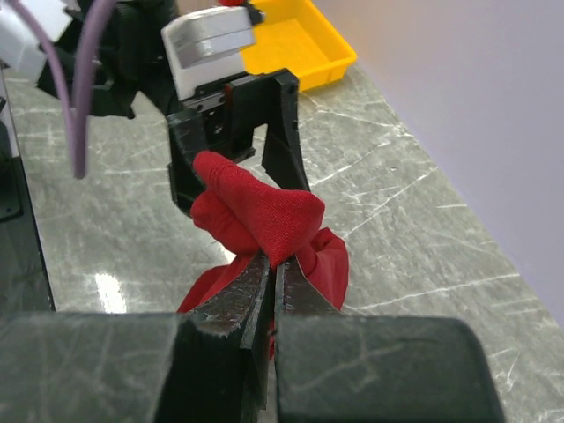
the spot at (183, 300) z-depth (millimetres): 476
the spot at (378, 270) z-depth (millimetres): 578
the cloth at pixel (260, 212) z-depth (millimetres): 132
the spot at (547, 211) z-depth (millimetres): 527
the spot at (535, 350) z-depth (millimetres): 549
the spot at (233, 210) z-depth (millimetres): 149
